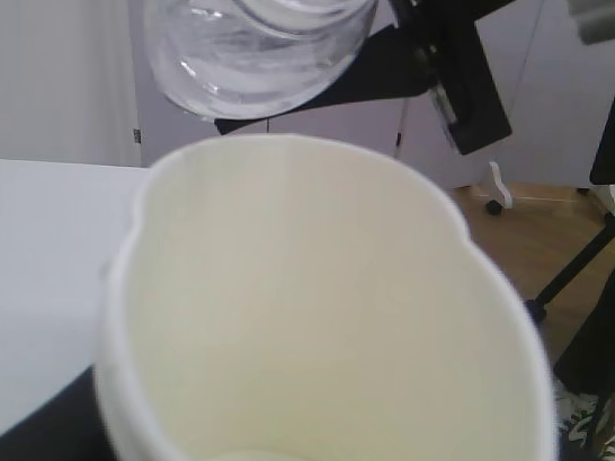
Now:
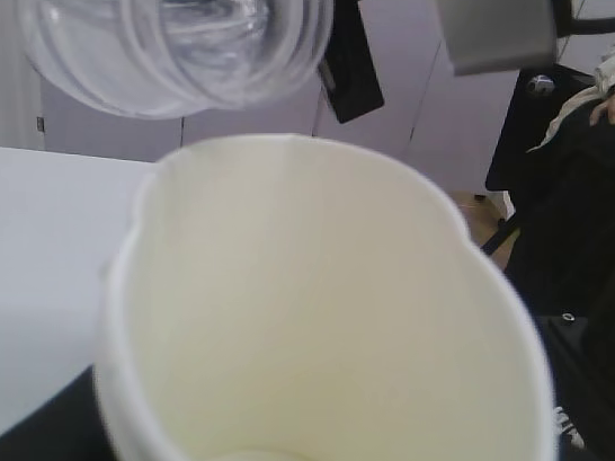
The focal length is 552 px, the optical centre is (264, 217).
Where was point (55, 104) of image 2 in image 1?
[149, 117]
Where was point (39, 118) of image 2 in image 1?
[136, 131]
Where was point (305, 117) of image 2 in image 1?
[390, 116]
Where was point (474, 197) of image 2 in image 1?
[577, 191]
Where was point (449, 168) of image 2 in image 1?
[548, 161]
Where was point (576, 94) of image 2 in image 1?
out of view
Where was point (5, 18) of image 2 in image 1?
[103, 41]
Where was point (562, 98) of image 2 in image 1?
out of view
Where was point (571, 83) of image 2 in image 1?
out of view
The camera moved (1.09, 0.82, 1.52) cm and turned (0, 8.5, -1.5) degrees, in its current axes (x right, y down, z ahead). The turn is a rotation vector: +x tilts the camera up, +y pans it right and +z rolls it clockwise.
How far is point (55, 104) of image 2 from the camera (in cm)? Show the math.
Same point in image 1: (149, 117)
Lens distortion: small
With the camera's turn undone = (149, 117) rotated by (0, -8.5, 1.5) degrees = (63, 108)
Shift in x = 63 - 55 = 8 px, too small to triangulate
Depth ~ 138.6 cm
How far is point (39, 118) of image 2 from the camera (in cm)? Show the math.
Same point in image 1: (136, 131)
Lens distortion: small
With the camera's turn undone = (136, 131) rotated by (0, -8.5, 1.5) degrees = (48, 122)
Shift in x = 48 - 39 = 9 px, too small to triangulate
Depth ~ 138.2 cm
